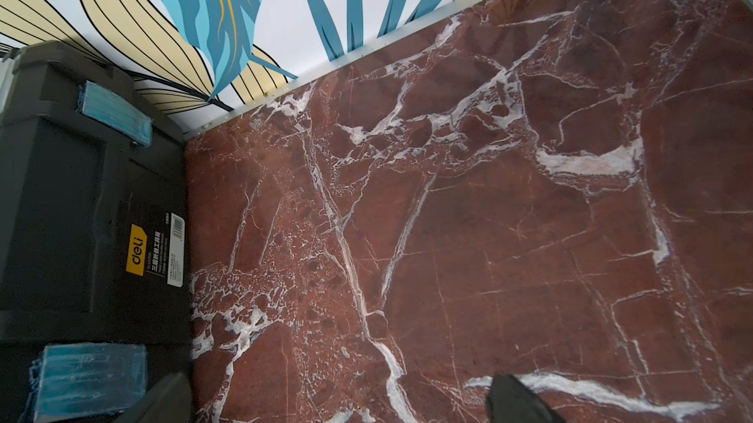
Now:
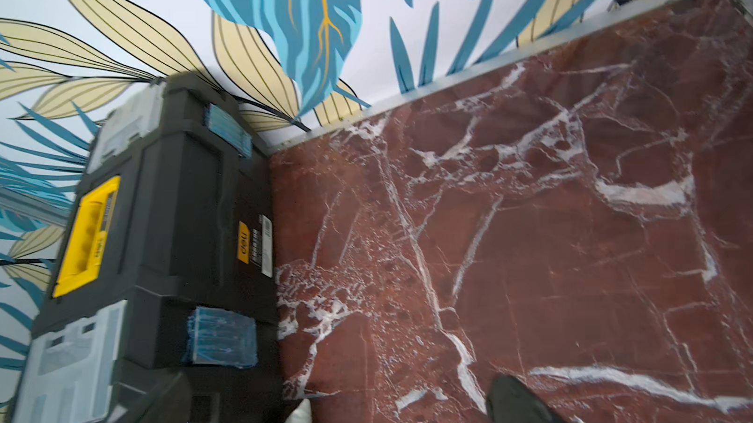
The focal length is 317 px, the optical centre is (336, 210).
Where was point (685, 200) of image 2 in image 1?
[633, 168]
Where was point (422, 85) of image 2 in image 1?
[352, 49]
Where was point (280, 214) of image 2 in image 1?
[196, 210]
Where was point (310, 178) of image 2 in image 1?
[228, 166]
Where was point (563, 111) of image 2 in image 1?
[501, 71]
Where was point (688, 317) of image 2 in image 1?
[638, 308]
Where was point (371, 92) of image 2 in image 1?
[295, 60]
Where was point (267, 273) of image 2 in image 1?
[176, 283]
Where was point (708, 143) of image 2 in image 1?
[658, 98]
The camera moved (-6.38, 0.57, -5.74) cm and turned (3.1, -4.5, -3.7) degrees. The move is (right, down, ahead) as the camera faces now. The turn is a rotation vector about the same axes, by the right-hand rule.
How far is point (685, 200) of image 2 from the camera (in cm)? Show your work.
Match in image 1: (633, 168)
Lens distortion: small
Corrected for the turn = (633, 168) rotated by (-3.1, 4.5, 3.7) degrees = (684, 204)
Disparity in y = 204 - 200 = 4 px, too small to triangulate
Estimated depth ≈ 26.9 cm
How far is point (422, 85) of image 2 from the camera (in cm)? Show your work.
Match in image 1: (352, 49)
Lens distortion: small, but non-square pixels can throw off triangulation
Estimated depth ≈ 47.4 cm
